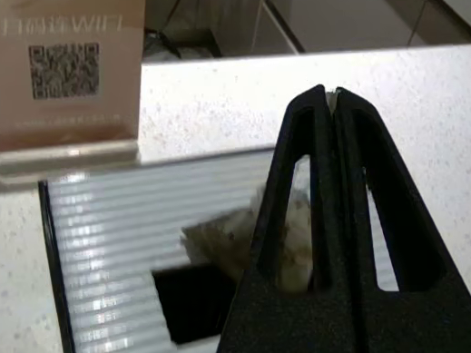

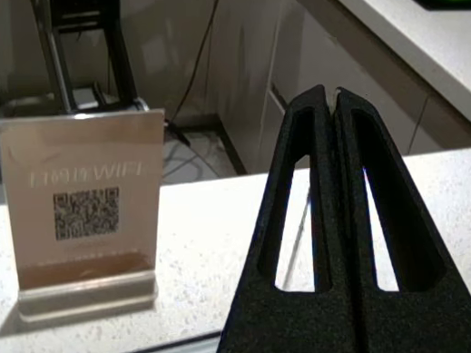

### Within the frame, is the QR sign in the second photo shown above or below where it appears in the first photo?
below

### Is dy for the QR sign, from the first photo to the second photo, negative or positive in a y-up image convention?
negative

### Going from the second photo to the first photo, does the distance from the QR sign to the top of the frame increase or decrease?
decrease

